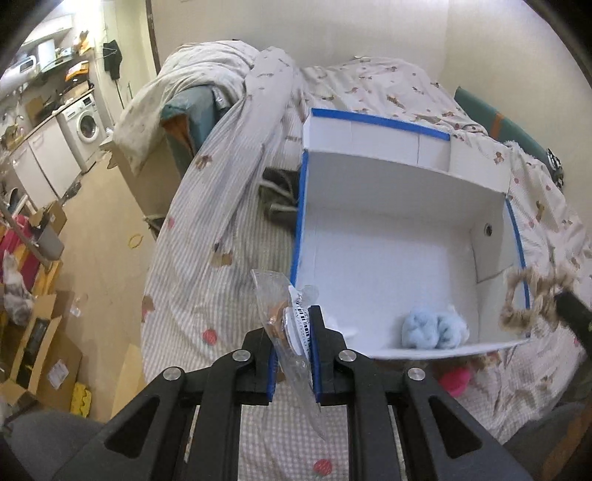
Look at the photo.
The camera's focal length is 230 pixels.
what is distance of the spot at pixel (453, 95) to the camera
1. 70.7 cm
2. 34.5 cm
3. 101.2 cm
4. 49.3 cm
3. 101.2 cm
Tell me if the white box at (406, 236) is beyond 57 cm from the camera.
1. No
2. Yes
1. No
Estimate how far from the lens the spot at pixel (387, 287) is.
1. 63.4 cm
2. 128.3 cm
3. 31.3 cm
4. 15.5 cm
3. 31.3 cm
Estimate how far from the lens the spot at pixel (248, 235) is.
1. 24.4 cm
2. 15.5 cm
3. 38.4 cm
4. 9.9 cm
3. 38.4 cm
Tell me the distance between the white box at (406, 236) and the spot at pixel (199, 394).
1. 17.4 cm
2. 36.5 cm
2. 36.5 cm
